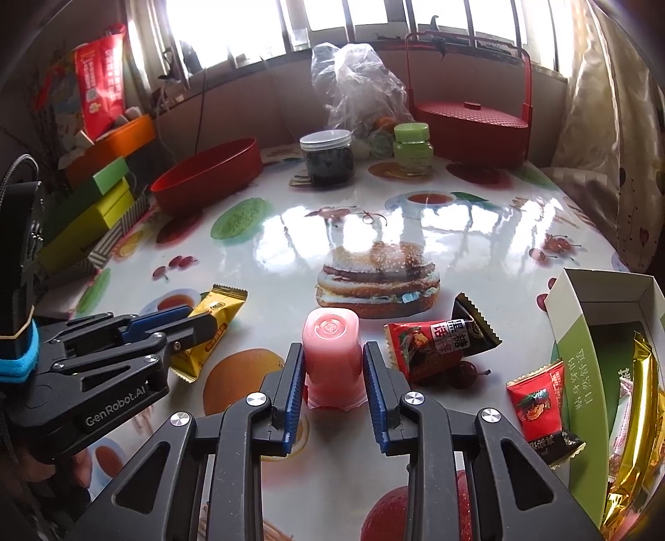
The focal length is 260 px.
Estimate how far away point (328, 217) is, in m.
0.259
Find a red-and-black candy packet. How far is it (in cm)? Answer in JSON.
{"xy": [441, 339], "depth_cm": 12.7}
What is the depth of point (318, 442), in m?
0.118
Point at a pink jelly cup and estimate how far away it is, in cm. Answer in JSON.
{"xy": [331, 354], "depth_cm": 10.2}
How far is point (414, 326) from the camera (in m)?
0.139
